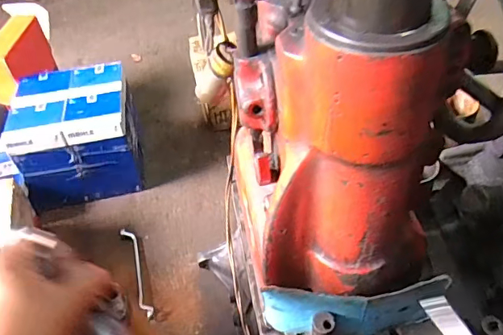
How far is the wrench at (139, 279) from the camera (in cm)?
91.7
